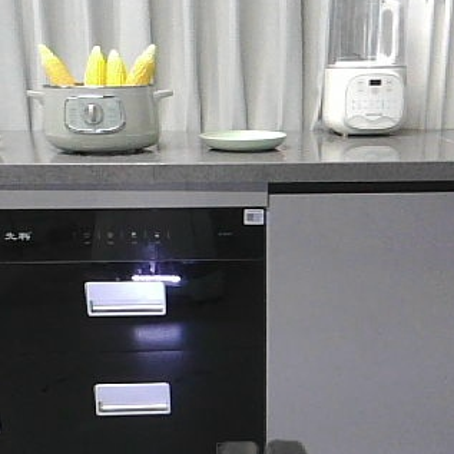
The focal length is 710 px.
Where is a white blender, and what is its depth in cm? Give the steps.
Location: (367, 70)
Edge pixels: (329, 64), (405, 65)
Apparent size = √((405 − 329)² + (65 − 64)²) = 76 px
Physical size ≈ 18.8 cm
Distance from the camera = focal length × physical size ÷ apparent size = 710 × 18.8 ÷ 76 = 175.6 cm
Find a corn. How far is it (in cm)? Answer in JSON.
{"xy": [58, 73], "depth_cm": 151.0}
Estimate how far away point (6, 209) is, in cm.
142.0
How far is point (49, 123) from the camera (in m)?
1.490
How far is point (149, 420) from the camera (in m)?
1.611
